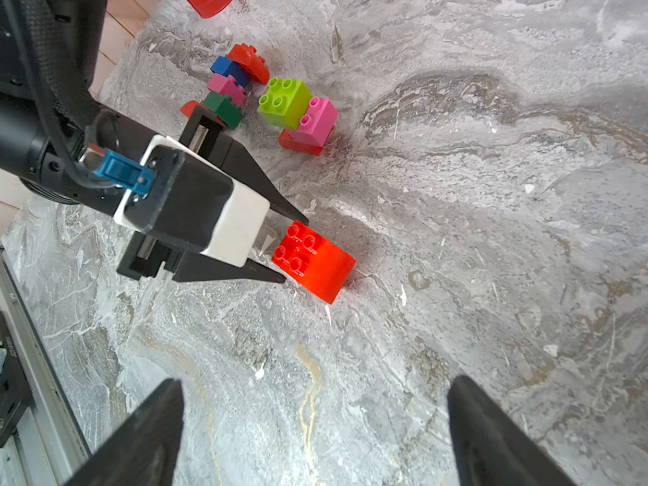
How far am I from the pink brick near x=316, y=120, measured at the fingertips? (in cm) 21.5 cm.
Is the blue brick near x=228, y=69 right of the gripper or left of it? Left.
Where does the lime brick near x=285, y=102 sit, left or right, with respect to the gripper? Left.
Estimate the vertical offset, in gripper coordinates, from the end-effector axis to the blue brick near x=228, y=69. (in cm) Up 3.3 cm.
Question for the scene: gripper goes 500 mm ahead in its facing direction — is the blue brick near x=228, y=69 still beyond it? Nope.
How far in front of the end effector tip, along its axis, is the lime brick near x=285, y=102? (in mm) 214 mm.
